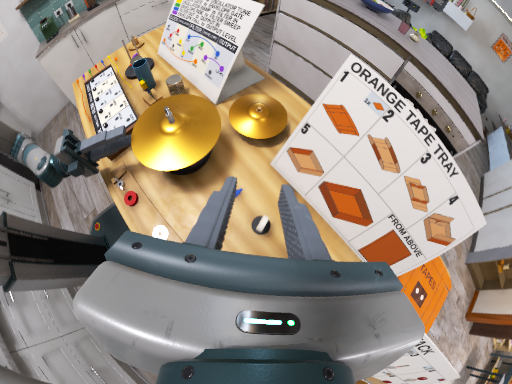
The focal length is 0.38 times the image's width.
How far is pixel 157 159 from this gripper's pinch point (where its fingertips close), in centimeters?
23.7

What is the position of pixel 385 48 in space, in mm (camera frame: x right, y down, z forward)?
(725, -803, 714)

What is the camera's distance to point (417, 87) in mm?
723

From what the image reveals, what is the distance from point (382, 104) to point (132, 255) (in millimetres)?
370

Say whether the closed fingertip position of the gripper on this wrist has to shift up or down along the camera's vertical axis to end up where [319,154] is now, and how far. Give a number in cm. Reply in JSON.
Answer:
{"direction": "up", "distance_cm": 7.4}

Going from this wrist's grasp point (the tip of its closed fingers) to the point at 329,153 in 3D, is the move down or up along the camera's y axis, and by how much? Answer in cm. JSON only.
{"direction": "up", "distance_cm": 7.4}

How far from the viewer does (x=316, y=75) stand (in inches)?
49.54

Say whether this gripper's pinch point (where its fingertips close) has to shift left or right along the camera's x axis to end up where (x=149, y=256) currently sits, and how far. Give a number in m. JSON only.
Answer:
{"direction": "left", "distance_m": 0.043}

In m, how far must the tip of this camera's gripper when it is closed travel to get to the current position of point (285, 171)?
0.247

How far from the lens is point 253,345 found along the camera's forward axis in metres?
0.040

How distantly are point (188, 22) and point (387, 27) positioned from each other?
1137 millimetres

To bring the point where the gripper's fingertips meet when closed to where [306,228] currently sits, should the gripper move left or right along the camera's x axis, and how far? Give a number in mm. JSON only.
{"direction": "right", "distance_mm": 31}

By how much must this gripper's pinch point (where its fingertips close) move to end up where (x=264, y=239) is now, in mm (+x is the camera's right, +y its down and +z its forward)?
(16, 103, 203)

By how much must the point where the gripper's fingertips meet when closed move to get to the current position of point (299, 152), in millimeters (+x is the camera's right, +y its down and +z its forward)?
(90, -82, 192)

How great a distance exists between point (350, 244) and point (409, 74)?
105.4 centimetres

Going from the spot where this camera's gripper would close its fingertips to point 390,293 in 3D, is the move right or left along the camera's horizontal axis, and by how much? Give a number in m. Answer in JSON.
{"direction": "right", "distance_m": 0.054}

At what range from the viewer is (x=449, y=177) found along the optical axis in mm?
224

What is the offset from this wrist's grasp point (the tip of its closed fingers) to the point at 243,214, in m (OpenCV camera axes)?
(-0.029, 0.050, 0.216)

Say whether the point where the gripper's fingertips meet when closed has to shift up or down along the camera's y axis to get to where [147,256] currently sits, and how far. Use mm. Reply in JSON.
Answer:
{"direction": "down", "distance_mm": 26}

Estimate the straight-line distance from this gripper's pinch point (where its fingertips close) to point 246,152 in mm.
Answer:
279
